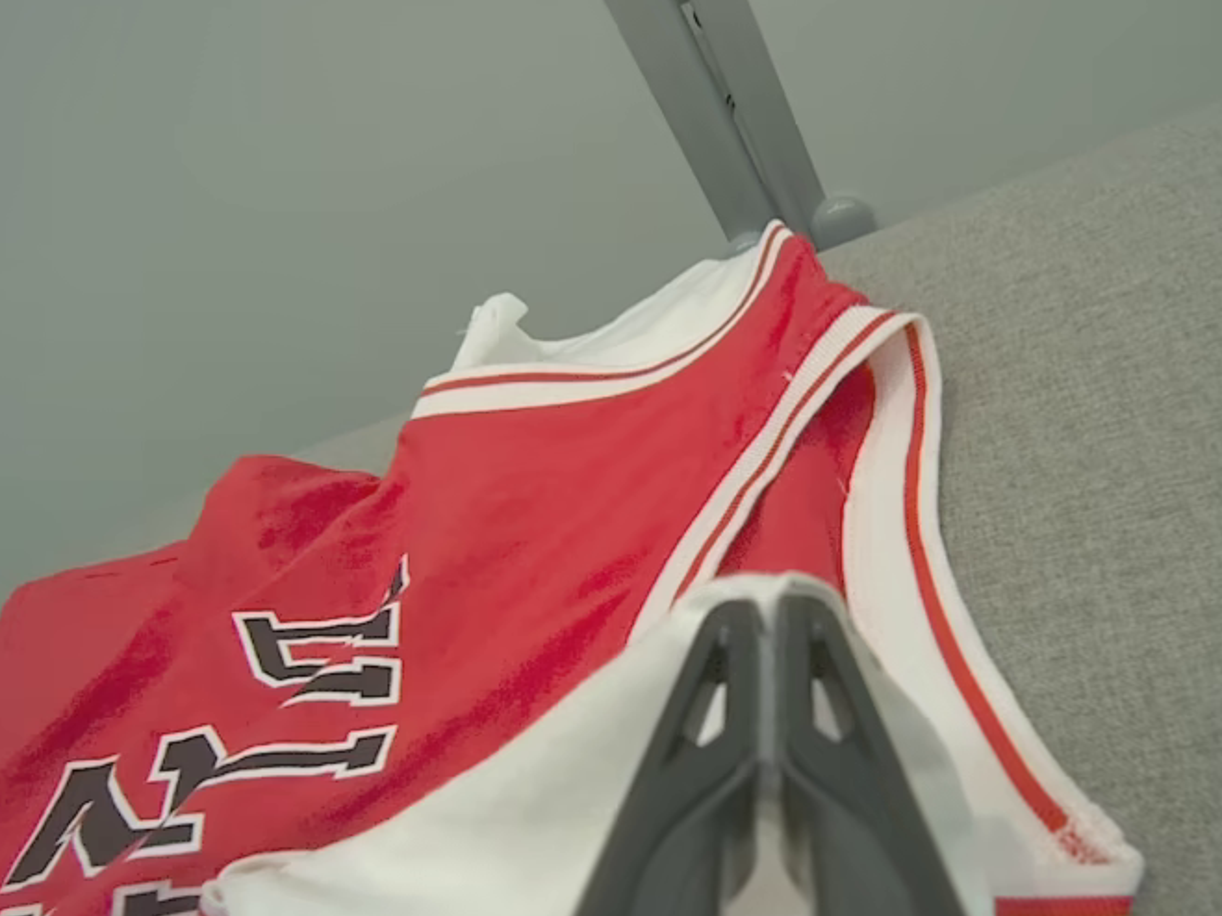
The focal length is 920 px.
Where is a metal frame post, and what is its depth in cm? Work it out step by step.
Position in the image: (700, 73)
Endpoints: (649, 89), (759, 31)
Span in pixels = √((759 − 649)² + (89 − 31)²) = 124 px
Real span ≈ 7.2 cm
Distance from the camera = focal length × real span / span in pixels = 920 × 7.2 / 124 = 53.4 cm
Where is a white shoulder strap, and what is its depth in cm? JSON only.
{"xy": [477, 890], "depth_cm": 14.3}
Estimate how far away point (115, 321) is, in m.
0.686
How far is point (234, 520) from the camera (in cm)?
28.3
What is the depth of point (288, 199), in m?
0.605
